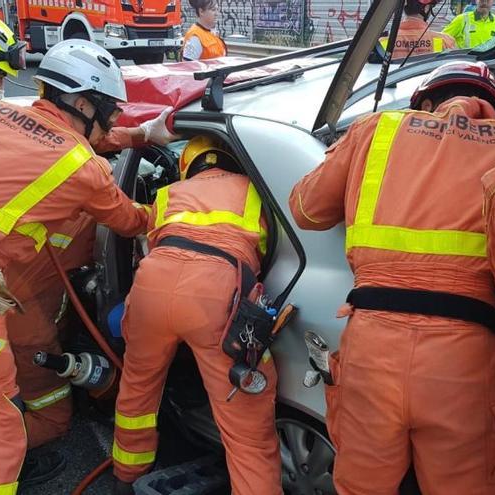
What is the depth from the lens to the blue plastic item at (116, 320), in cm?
304.5
